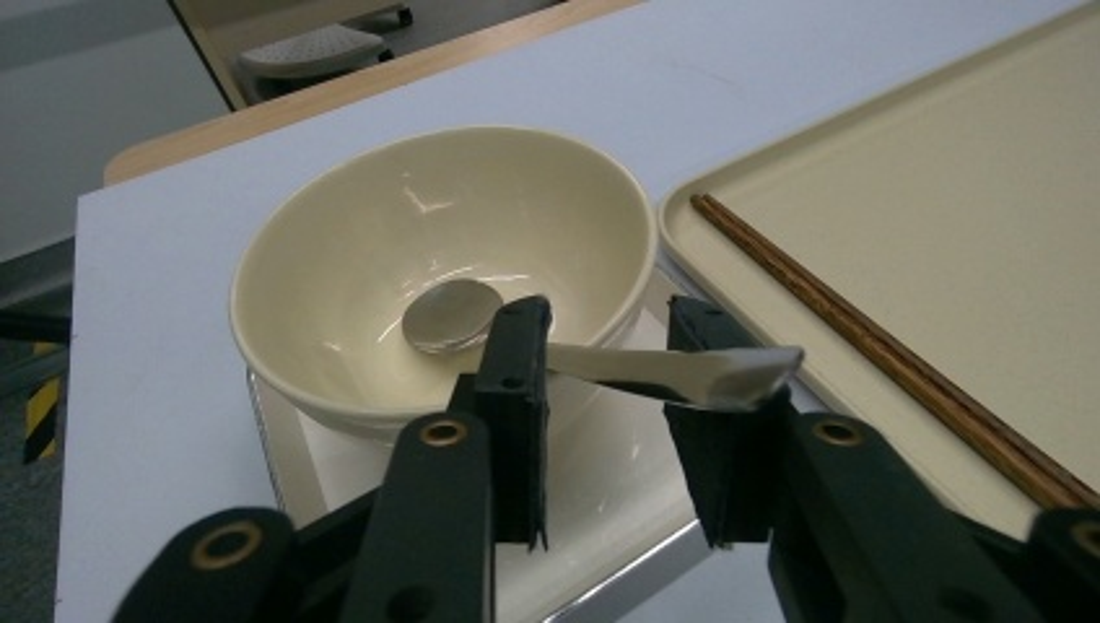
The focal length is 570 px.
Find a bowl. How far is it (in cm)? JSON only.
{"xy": [502, 206], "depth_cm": 21.0}
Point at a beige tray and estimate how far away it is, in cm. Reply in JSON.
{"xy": [927, 201], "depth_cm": 24.9}
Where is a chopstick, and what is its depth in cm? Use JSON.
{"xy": [1020, 460], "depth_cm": 16.3}
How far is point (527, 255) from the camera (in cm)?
21.6
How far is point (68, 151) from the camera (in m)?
1.10
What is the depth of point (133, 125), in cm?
113.7
